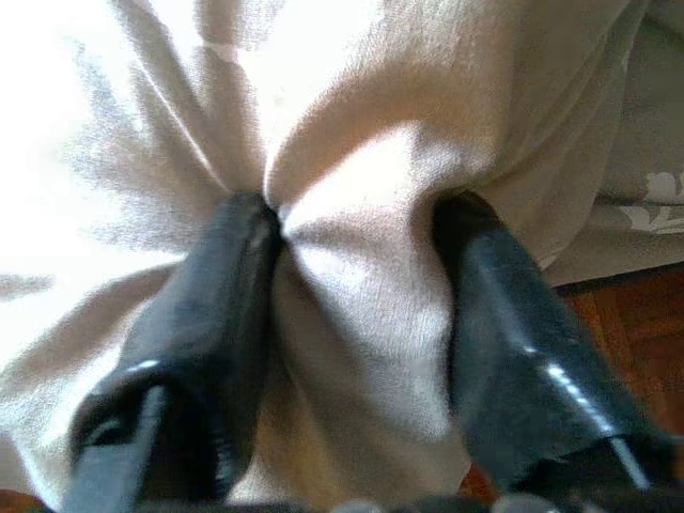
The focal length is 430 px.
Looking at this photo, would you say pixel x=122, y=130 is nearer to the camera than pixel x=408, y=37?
No.
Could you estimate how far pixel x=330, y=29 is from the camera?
66 mm.
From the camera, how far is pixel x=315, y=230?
75 mm.
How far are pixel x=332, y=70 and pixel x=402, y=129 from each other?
14 mm.
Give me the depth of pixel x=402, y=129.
67 mm.
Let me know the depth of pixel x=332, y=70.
66 mm.
